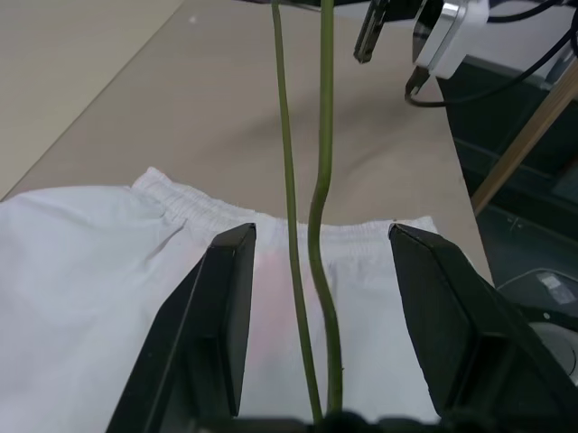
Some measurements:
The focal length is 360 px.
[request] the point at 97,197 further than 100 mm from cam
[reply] yes
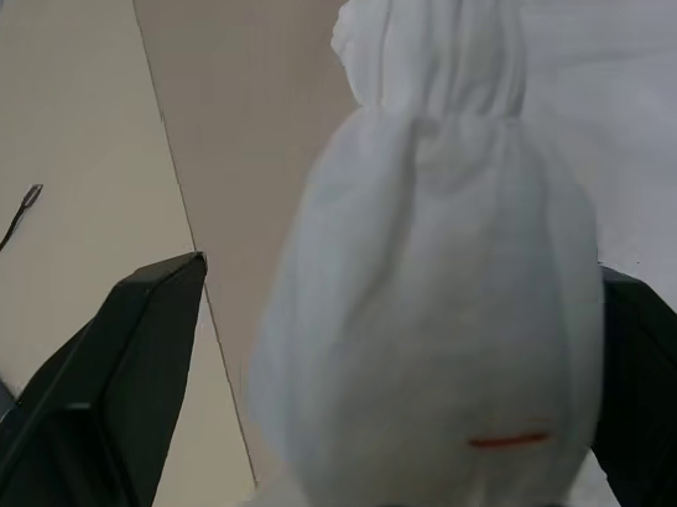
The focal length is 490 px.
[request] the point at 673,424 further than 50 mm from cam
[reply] yes
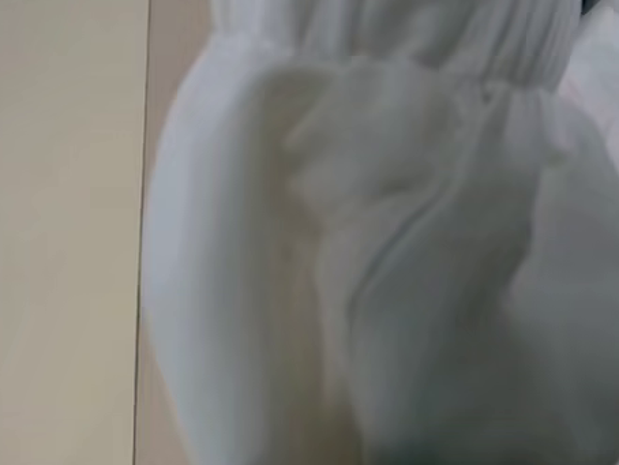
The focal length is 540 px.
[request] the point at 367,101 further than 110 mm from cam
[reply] no
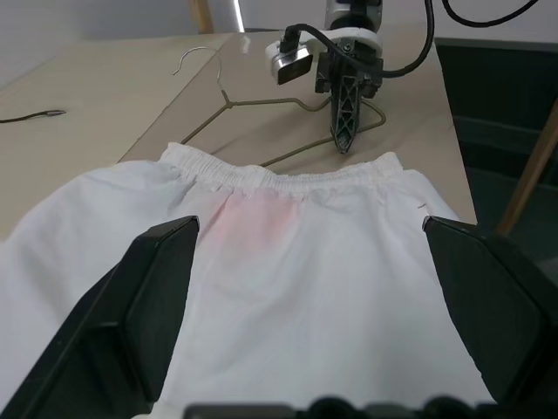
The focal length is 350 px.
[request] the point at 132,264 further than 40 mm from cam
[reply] yes
